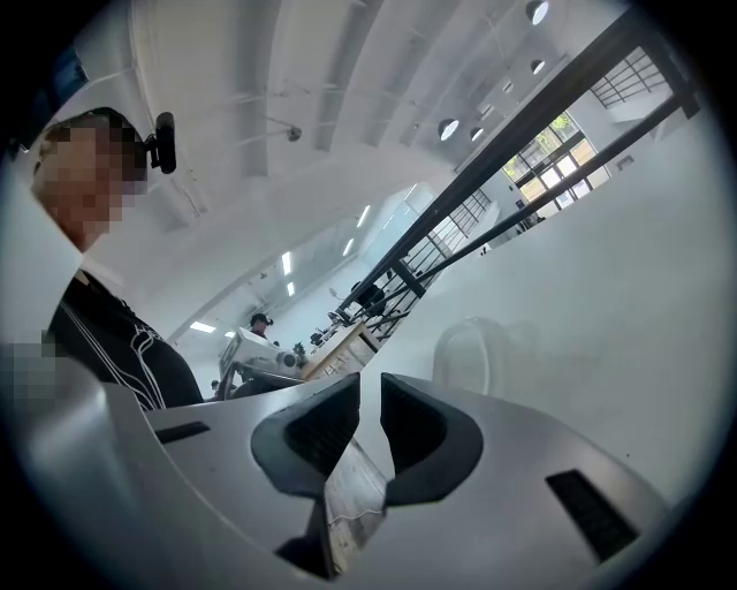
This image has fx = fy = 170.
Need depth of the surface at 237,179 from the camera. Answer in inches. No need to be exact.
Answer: 93 inches
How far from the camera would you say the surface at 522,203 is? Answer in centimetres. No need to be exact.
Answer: 471 centimetres
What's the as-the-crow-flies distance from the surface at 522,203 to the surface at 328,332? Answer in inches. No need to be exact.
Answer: 330 inches
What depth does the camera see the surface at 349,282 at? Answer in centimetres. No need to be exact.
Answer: 625 centimetres
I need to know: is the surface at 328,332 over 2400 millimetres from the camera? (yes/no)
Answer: Yes
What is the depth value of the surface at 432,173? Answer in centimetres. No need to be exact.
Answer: 508 centimetres
